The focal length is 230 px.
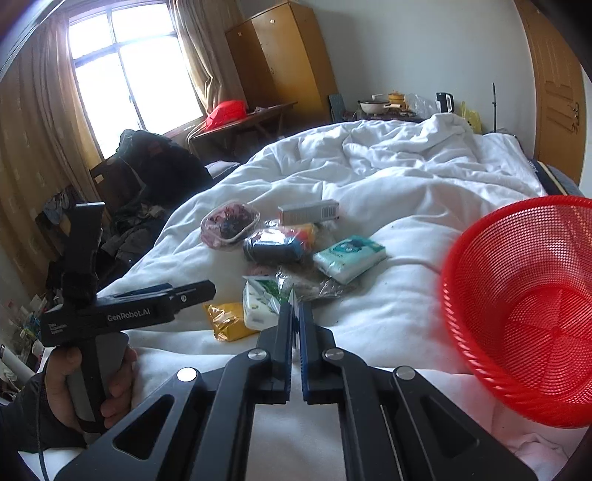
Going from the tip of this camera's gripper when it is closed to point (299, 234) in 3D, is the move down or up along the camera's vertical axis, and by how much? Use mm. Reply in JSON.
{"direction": "up", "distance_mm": 55}

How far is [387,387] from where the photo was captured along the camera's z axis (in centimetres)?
6.4

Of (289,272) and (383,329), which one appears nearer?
(383,329)

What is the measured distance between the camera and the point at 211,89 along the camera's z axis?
1684 mm

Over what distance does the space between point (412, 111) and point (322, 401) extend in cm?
222.2

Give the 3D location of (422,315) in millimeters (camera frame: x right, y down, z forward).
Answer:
(117, 61, 179)

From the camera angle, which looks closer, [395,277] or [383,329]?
[383,329]

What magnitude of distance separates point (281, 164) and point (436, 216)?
539 millimetres

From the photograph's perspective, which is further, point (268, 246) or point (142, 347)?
point (268, 246)

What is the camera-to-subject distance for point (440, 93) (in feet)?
4.24

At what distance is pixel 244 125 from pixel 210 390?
1.75 meters

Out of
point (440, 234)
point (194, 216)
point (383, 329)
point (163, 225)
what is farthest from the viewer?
point (163, 225)

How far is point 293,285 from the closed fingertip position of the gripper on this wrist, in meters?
0.12

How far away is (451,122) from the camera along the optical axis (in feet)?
1.85

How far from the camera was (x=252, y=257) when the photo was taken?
312mm

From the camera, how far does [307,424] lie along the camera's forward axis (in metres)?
0.12

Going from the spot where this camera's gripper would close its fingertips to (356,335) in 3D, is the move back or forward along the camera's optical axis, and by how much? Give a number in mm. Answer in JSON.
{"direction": "forward", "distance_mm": 57}

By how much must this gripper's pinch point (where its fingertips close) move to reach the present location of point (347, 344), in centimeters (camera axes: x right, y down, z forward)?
(4.4, 4.6, 5.1)

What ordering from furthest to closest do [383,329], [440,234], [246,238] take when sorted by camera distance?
[246,238] > [440,234] > [383,329]

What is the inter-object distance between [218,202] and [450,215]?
16.72 inches

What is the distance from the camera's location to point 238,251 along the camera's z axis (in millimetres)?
327

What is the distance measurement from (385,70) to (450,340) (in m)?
2.58

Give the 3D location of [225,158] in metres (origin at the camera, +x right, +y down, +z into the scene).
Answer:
(-0.704, -0.918, 2.112)

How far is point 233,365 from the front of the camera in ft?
0.23

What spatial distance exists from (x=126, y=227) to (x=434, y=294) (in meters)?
1.43

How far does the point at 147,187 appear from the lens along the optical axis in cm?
118.3

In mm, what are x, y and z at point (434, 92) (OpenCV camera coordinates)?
(1385, -1552, 1541)
